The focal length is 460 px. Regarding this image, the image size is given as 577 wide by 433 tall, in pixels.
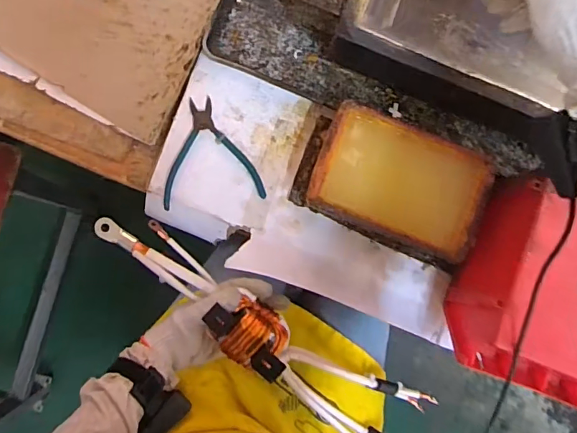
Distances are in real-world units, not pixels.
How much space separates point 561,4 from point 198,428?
0.535 metres

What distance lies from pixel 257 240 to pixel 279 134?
0.466 feet

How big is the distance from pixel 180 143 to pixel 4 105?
0.792 feet

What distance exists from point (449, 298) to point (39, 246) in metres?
1.217

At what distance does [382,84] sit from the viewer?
62.0cm

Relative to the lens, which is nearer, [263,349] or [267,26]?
[263,349]

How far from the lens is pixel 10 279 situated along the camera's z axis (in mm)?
1298

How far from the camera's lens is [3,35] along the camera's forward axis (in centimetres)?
58.5

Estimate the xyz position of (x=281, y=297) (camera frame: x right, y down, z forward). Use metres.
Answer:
(-0.010, 0.102, 0.580)

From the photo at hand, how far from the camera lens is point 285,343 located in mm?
532

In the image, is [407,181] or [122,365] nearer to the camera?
[122,365]

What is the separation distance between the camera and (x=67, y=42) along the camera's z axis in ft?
1.957

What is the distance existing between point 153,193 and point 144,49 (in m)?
0.199

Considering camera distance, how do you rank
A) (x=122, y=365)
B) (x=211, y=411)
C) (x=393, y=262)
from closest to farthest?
(x=122, y=365)
(x=211, y=411)
(x=393, y=262)

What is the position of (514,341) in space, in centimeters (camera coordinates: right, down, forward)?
(23.4, 13.1, 49.7)

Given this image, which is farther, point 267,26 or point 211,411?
point 267,26

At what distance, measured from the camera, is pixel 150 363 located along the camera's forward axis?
499 millimetres

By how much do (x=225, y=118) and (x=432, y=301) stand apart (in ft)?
1.172

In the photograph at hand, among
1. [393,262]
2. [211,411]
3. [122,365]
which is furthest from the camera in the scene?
[393,262]

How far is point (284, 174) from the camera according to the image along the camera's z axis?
59.5 centimetres

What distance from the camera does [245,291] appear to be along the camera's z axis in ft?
1.764

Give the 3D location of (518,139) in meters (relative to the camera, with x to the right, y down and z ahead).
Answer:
(0.304, -0.102, 0.631)

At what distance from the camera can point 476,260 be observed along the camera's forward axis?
58.6 centimetres
